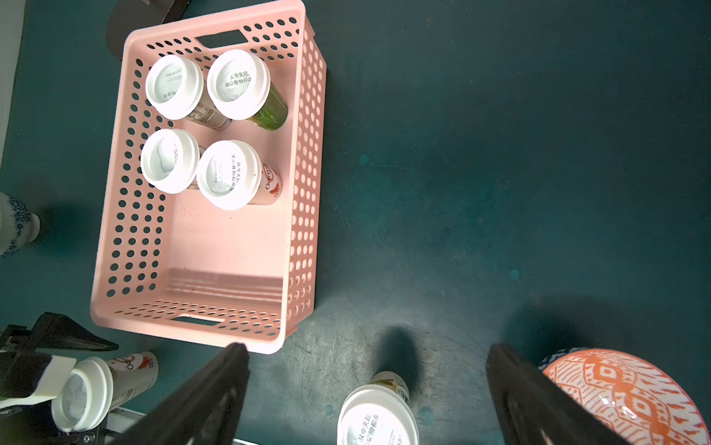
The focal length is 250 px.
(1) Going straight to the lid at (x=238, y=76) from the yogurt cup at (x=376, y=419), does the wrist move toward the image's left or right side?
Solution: left
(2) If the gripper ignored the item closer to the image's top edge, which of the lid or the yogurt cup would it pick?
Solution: the yogurt cup
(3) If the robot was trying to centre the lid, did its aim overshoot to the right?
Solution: yes
